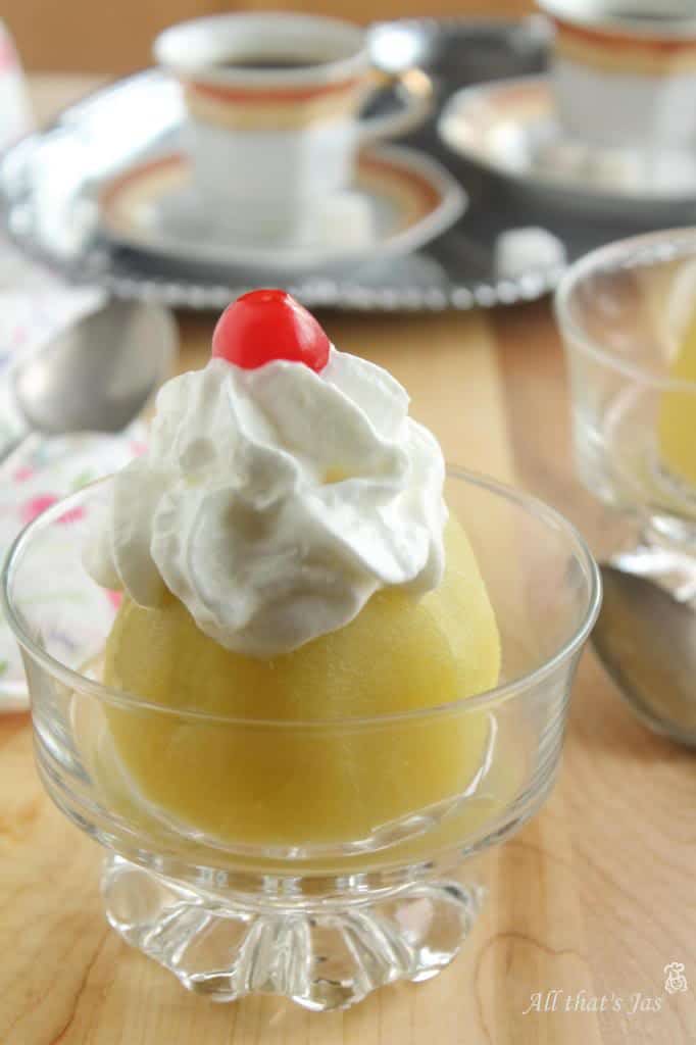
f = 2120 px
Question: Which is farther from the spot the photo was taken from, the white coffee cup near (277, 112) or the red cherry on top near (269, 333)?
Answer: the white coffee cup

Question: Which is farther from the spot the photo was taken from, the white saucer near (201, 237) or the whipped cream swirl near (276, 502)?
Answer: the white saucer

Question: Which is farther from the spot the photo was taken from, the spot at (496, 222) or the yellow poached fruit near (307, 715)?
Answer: the spot at (496, 222)

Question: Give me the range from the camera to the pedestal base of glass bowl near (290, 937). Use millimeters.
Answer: approximately 407 millimeters

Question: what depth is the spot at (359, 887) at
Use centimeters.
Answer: approximately 37.9 centimeters

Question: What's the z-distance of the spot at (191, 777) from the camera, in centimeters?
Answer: approximately 37.7 centimeters

